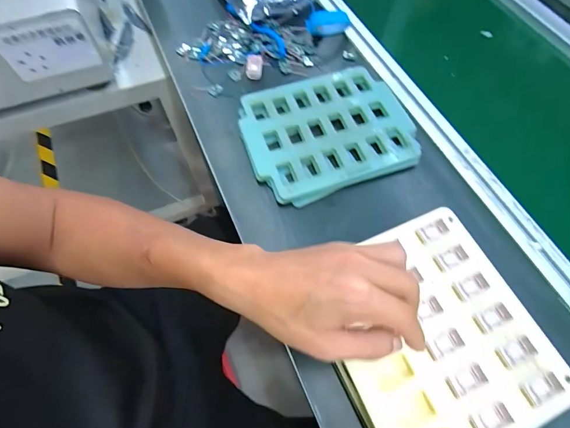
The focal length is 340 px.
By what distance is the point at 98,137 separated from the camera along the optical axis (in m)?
1.26

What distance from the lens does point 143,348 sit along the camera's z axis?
1.220ft

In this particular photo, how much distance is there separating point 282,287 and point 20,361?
0.20 m

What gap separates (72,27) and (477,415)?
0.69 metres

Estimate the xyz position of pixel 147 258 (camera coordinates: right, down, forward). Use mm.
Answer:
(-112, 36, 281)

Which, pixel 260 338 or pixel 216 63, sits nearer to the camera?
pixel 216 63

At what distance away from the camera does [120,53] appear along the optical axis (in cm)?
68.6

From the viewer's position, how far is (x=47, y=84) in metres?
0.57

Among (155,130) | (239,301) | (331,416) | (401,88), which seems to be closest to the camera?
(239,301)

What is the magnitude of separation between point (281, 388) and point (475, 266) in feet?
2.63

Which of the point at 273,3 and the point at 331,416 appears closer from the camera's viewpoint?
the point at 331,416

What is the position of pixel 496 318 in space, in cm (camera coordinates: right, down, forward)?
(20.0, 9.8, 31.4)

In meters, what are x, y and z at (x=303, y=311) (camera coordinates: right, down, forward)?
(0.013, 0.063, 0.220)

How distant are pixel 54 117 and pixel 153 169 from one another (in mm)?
690

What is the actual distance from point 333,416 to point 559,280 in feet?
0.99

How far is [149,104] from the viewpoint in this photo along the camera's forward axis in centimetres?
136.2

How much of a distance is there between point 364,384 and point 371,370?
1.3 cm

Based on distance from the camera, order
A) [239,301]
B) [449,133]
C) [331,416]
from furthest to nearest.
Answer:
[449,133], [331,416], [239,301]

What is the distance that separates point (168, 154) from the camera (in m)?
1.33

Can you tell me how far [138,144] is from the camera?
1.28m

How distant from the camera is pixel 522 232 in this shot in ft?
1.33

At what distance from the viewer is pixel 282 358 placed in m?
0.98

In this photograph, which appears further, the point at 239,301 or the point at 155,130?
the point at 155,130
